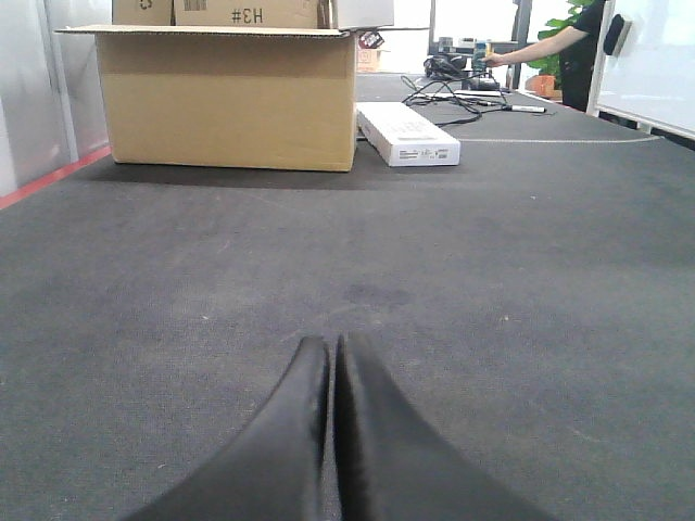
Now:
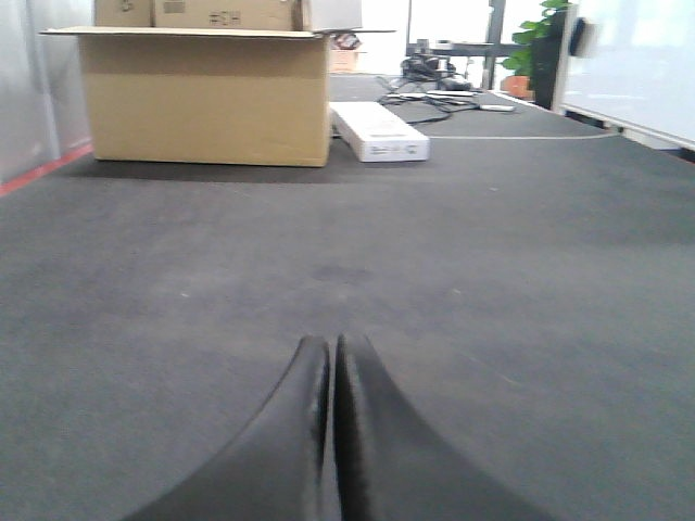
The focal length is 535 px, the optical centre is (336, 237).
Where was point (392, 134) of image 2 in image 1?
[421, 137]
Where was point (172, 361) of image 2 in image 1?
[191, 399]
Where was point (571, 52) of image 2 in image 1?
[606, 51]
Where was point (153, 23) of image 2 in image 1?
[173, 21]
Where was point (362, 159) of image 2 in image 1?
[390, 163]
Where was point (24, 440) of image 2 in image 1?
[25, 495]
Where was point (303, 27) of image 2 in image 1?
[329, 25]
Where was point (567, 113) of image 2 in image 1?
[601, 114]
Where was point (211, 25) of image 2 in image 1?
[233, 23]
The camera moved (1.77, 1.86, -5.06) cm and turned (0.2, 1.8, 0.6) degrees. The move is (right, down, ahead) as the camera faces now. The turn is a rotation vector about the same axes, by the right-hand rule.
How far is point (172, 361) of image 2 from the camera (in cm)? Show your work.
Match in image 1: (191, 399)
Lens distortion: small
Without the rotation = (191, 399) rotated by (-0.2, -1.8, -0.6) degrees = (174, 404)
Disparity in y = 404 − 361 = 43 px
Pixels from centre = 404 − 237 = 167 px
Depth = (focal length × move down − pixels from centre × move ahead) ÷ disparity = (535 × 1.86 − 167 × (-5.06)) ÷ 43 = (995.1 − (-845.02)) ÷ 43 = 1840.12 ÷ 43 = 42.8 cm
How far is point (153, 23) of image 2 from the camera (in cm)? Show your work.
Match in image 1: (173, 21)
Lens distortion: small
Without the rotation = (173, 21) rotated by (-0.2, -1.8, -0.6) degrees = (152, 23)
Disparity in x = 152 − 153 = -1 px, too small to triangulate
Depth ≈ 108.0 cm
